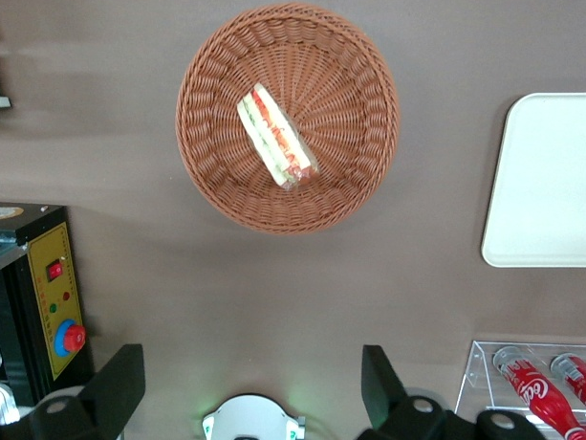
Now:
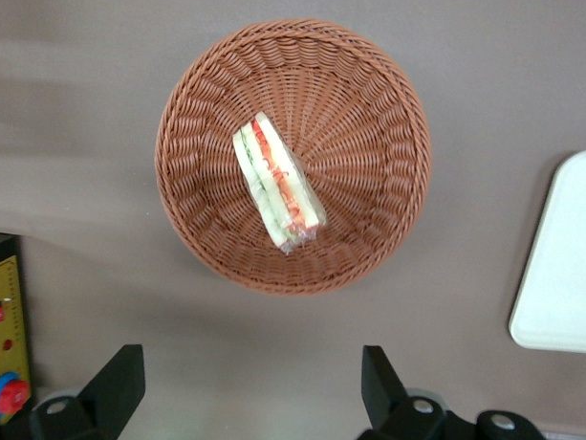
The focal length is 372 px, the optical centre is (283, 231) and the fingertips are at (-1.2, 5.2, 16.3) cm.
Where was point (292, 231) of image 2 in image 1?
[290, 173]
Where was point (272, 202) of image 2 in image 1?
[273, 152]
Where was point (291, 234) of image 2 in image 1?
[289, 175]
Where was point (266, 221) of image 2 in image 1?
[269, 167]
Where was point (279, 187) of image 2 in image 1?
[277, 140]
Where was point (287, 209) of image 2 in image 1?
[285, 156]
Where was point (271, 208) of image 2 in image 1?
[272, 156]
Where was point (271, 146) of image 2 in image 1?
[268, 109]
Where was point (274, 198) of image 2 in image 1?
[274, 149]
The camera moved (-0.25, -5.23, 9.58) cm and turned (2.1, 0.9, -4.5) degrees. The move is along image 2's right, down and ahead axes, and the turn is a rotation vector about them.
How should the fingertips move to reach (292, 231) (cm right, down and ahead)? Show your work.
Same point in image 1: (290, 173)
Lens distortion: small
Without the rotation = (290, 173) rotated by (-2.1, -0.9, 4.5) degrees = (288, 187)
Disparity in y = 187 − 231 = -44 px
Pixels from centre = 187 − 231 = -44 px
Depth = (focal length × move down − pixels from centre × move ahead) ÷ disparity = (372 × (-5.23) − (-44) × 9.58) ÷ (-44) = (-1945.56 − (-421.52)) ÷ (-44) = -1524.04 ÷ (-44) = 34.6 cm
Right of the camera = (x − centre x) × depth ÷ focal length = (292 − 283) × 34.6 ÷ 372 = 0.8 cm
Down from the camera = (y − centre y) × depth ÷ focal length = (231 − 231) × 34.6 ÷ 372 = 0.0 cm
From the fingertips = (right, down, depth) − fingertips = (0.8, 0.0, 34.6) − (-1.2, 5.2, 16.3) = (2.0, -5.2, 18.3) cm
Between the fingers? no
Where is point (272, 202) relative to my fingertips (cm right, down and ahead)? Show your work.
Same point in image 1: (273, 152)
Lens distortion: small
Without the rotation = (273, 152) rotated by (-2.1, -0.9, 4.5) degrees = (273, 165)
Disparity in y = 165 − 202 = -37 px
Pixels from centre = 165 − 231 = -66 px
Depth = (focal length × move down − pixels from centre × move ahead) ÷ disparity = (372 × (-5.23) − (-66) × 9.58) ÷ (-37) = (-1945.56 − (-632.28)) ÷ (-37) = -1313.28 ÷ (-37) = 35.5 cm
Right of the camera = (x − centre x) × depth ÷ focal length = (272 − 283) × 35.5 ÷ 372 = -1.0 cm
Down from the camera = (y − centre y) × depth ÷ focal length = (202 − 231) × 35.5 ÷ 372 = -2.8 cm
From the fingertips = (right, down, depth) − fingertips = (-1.0, -2.8, 35.5) − (-1.2, 5.2, 16.3) = (0.2, -8.0, 19.2) cm
Between the fingers? no
